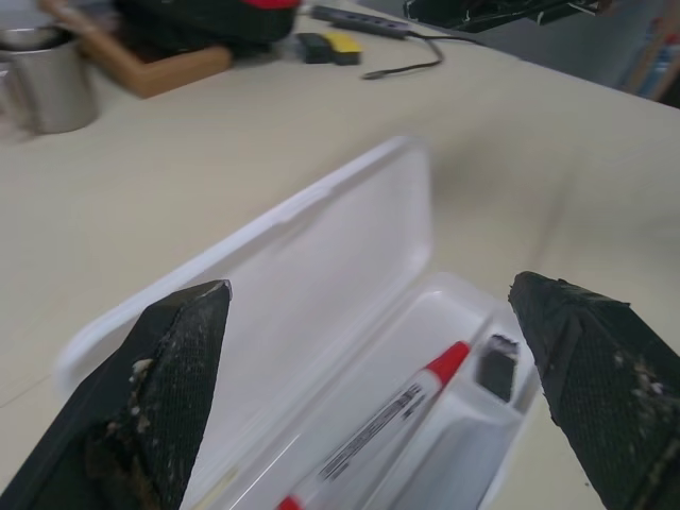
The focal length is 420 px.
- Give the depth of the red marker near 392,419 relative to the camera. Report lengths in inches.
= 8.3
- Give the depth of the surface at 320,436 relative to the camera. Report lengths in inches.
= 7.9
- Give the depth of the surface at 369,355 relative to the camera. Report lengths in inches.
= 9.3
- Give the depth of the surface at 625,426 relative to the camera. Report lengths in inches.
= 2.5
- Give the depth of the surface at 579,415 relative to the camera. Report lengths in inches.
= 3.0
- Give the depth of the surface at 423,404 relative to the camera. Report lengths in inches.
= 8.6
